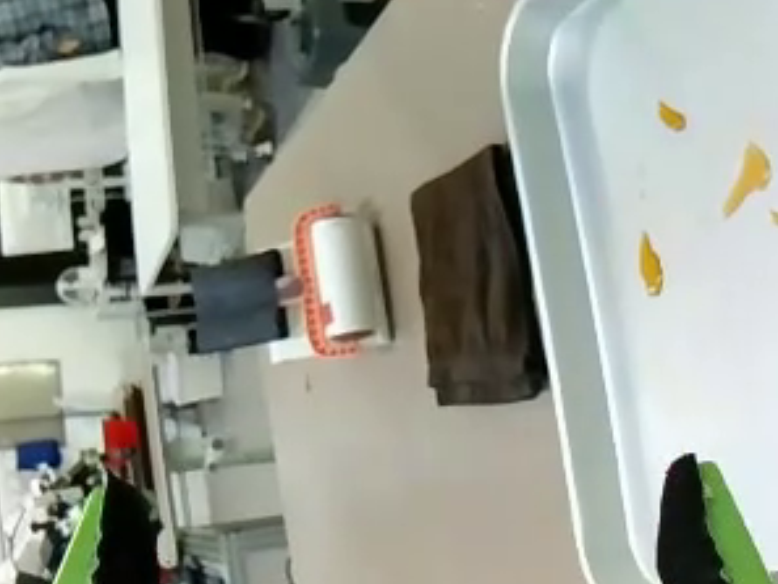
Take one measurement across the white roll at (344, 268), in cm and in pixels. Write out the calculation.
Actual size ≈ 10.4 cm
Endpoints: (339, 219), (353, 338)
Size in the image = √((353 - 339)² + (338 - 219)²) = 120 px
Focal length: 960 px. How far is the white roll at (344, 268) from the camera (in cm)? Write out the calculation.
Distance = focal length · actual size / size in the image = 960 · 10.4 / 120 = 83.2 cm
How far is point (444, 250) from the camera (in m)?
0.698
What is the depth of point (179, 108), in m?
2.041
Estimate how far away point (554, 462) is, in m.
0.579
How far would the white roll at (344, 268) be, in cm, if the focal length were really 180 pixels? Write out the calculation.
Distance = focal length · actual size / size in the image = 180 · 10.4 / 120 = 15.6 cm
